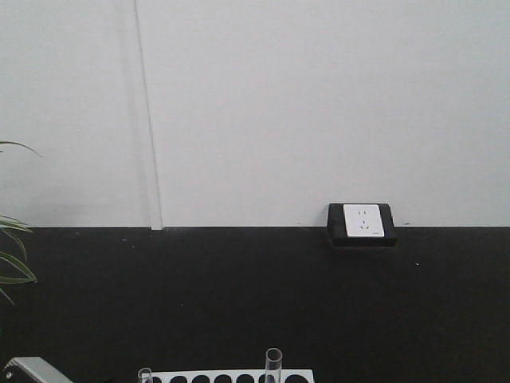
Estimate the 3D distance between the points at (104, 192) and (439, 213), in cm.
84.3
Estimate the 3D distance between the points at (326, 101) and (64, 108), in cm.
58.7
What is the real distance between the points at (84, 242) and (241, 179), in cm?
40.8
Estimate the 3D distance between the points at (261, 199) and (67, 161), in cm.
47.7
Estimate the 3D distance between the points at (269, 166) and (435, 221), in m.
0.45
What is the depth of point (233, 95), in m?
0.87
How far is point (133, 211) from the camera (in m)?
0.99
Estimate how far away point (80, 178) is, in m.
0.96
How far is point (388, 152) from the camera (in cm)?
92.6
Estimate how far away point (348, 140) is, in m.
0.91
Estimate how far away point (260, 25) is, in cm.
81.0
